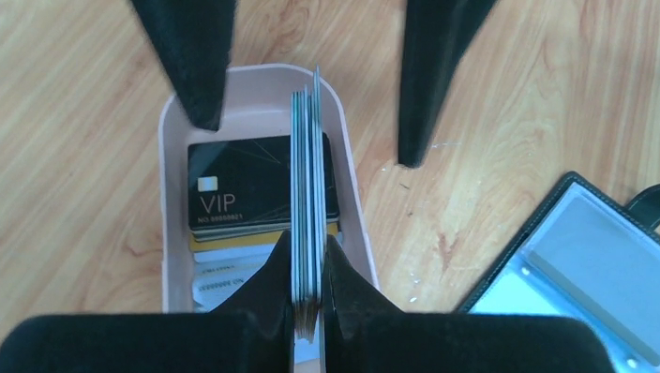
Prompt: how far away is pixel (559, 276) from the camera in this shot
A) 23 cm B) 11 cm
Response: A

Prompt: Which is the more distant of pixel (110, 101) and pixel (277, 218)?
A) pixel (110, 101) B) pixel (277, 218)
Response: A

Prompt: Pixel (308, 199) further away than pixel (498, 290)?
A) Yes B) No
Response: B

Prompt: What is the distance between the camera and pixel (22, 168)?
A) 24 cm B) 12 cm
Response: A

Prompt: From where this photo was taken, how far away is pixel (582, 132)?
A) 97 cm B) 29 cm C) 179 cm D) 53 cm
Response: B

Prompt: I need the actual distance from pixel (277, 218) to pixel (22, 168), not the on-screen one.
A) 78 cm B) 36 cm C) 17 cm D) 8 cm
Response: C

